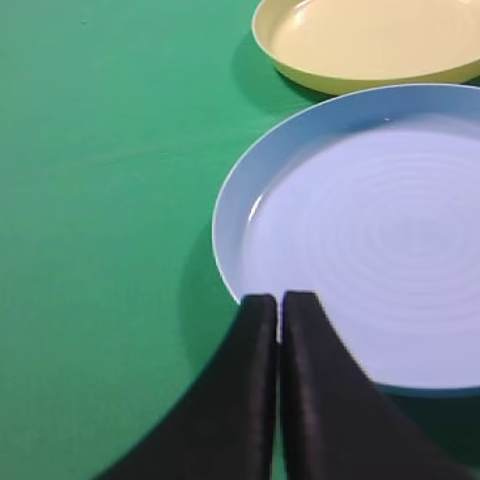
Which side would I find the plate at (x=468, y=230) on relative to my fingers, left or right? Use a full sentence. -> To grasp the plate at (x=468, y=230), the jaws have to slide right.
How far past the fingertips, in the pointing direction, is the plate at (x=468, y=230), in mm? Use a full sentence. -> For the fingertips to be even with the plate at (x=468, y=230), the arm must advance 182mm.
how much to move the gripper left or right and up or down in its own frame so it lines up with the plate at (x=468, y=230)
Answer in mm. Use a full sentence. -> To line the gripper up with the plate at (x=468, y=230) in its own frame, it should move 94mm right and 67mm down.
